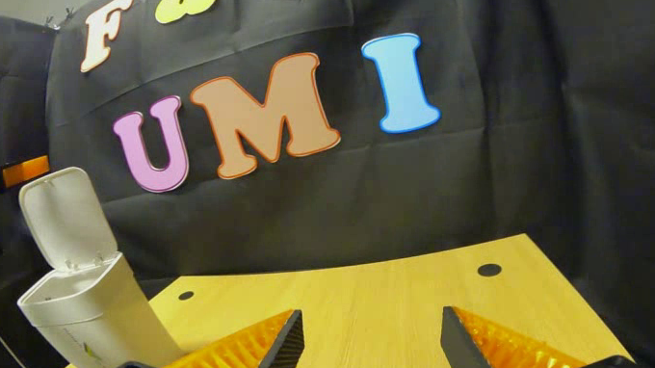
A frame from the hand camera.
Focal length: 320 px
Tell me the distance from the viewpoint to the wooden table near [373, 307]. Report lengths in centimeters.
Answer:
61.4
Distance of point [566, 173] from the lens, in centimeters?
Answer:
80.8
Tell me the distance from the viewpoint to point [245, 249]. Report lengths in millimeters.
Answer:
955
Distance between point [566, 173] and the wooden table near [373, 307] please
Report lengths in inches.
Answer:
30.7
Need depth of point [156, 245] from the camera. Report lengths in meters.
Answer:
0.992
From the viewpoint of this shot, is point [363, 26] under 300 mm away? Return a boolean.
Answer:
False
